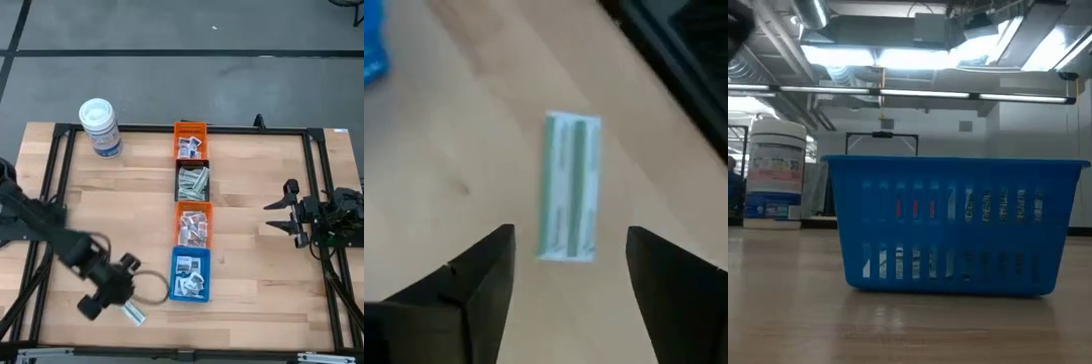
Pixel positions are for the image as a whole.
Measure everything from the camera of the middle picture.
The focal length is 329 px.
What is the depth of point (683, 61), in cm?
23.4
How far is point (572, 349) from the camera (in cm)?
21.4
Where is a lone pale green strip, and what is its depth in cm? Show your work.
Pixel: (569, 187)
Edges: (566, 260), (574, 114)
Apparent size = √((574 − 566)² + (260 − 114)²) = 146 px
Actual size ≈ 9.8 cm
Depth = focal length × actual size / apparent size = 329 × 9.8 / 146 = 22.1 cm
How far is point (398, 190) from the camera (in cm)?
19.0
